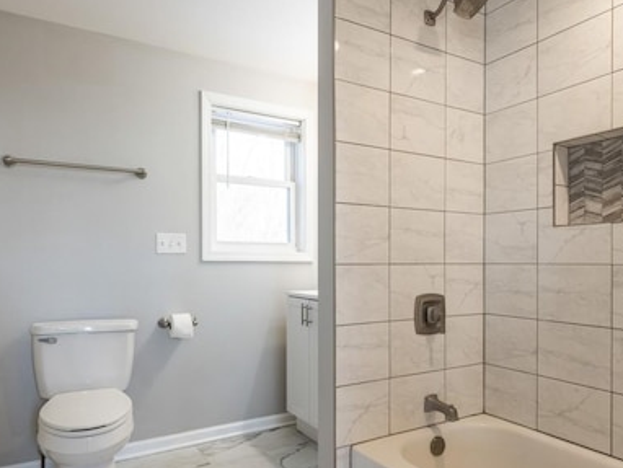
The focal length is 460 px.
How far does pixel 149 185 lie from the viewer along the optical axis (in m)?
2.58

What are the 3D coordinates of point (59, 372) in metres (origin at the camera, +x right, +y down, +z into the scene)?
(-1.16, 0.65, 2.14)

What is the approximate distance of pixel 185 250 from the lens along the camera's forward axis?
2652 millimetres

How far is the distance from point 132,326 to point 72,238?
0.55m

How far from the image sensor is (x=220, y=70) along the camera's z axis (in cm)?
283

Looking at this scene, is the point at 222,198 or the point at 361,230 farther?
the point at 222,198

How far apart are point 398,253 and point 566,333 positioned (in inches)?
28.2

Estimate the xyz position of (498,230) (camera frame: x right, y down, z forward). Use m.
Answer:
(0.83, -0.01, 2.00)

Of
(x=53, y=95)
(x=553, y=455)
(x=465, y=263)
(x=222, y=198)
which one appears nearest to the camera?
(x=553, y=455)

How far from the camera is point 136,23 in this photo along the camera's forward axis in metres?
2.44

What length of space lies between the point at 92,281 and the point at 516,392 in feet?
6.95

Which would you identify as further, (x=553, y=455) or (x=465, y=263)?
(x=465, y=263)

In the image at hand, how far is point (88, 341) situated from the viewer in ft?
7.22

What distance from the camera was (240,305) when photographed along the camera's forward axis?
2.79 meters

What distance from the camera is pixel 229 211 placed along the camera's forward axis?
2882 millimetres

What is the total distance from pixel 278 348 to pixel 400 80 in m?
1.77

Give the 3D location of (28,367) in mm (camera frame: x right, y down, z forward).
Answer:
(-1362, 656, 2248)

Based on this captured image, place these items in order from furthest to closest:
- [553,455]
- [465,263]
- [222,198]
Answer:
[222,198] > [465,263] > [553,455]

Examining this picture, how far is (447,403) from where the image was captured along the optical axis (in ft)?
6.15

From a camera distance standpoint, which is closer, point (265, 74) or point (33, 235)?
point (33, 235)

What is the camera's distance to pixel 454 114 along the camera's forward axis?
6.61 ft

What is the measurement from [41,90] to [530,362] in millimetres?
2607

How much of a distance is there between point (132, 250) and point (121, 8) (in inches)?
46.1
